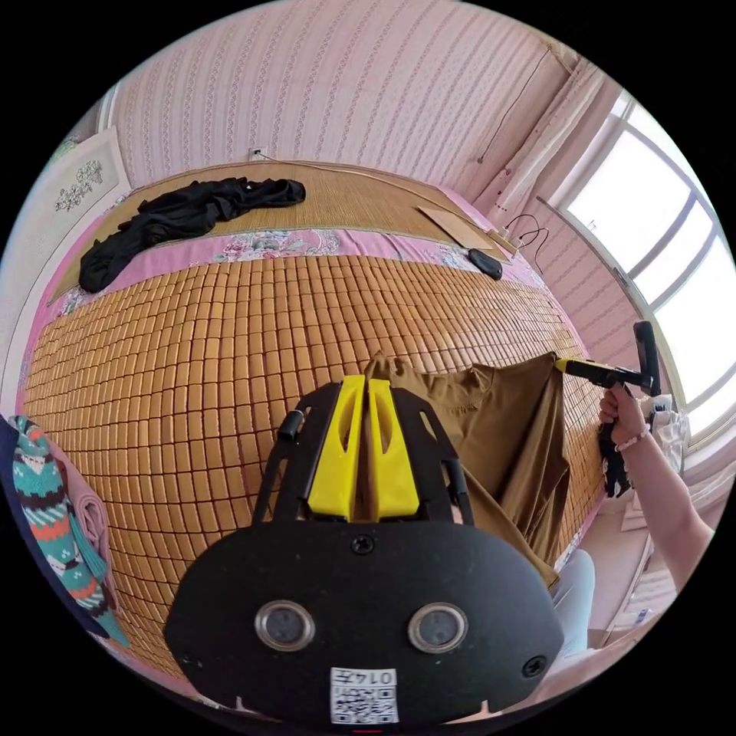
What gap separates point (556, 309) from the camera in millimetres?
809

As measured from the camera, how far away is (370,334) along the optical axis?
0.399 m

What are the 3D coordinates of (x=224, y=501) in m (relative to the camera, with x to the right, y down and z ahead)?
(-0.196, 0.167, 0.218)

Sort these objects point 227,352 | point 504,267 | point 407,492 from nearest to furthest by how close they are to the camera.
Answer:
1. point 407,492
2. point 227,352
3. point 504,267

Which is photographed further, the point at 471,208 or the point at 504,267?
the point at 471,208

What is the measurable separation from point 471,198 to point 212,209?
1912mm

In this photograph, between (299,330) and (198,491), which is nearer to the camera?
(198,491)

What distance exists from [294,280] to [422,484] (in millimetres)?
456

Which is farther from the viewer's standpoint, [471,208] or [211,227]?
[471,208]

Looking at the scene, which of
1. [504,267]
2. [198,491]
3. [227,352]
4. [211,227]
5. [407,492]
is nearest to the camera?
[407,492]

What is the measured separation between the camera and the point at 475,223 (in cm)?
96.2

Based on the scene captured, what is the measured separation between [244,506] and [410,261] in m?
0.661

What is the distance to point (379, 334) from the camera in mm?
405

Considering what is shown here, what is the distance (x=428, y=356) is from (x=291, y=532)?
15.80 inches

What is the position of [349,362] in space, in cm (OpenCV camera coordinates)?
(-3.7, -2.2, 36.2)

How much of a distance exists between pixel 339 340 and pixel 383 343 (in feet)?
0.273

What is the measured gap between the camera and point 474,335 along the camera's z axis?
491 mm

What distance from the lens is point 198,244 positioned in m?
0.393

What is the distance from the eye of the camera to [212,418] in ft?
0.850

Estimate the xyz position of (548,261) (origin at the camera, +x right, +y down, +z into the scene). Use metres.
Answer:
(1.391, -0.889, 1.204)

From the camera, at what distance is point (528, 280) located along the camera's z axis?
2.714 ft

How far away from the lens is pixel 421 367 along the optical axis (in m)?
0.400

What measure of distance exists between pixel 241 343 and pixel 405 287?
0.383 m
